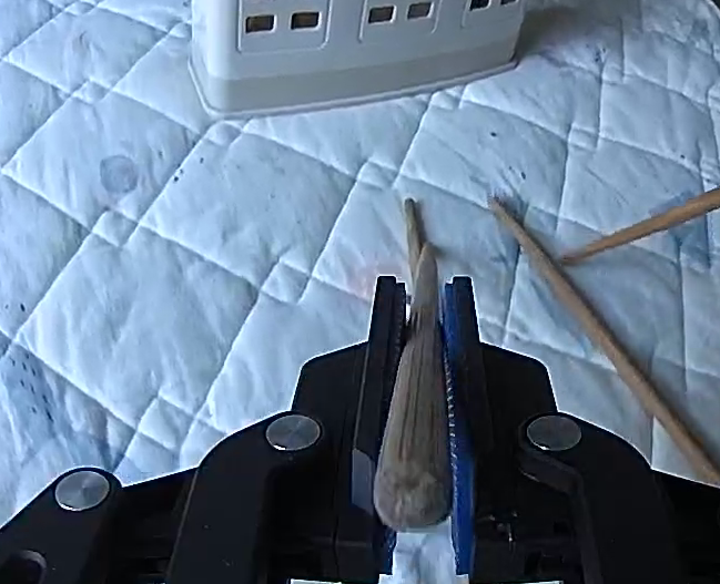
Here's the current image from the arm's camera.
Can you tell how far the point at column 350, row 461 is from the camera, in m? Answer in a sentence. Seen from the camera, the point at column 350, row 461 lies at a depth of 0.082 meters.
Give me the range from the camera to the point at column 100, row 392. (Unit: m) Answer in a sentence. The camera is separated from the point at column 100, row 392 by 0.236 meters.
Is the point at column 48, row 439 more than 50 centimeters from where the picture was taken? No
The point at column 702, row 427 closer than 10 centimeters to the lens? No
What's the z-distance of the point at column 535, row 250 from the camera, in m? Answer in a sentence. The point at column 535, row 250 is at a depth of 0.298 meters.
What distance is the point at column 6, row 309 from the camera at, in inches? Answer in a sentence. The camera is separated from the point at column 6, row 309 by 9.9 inches.
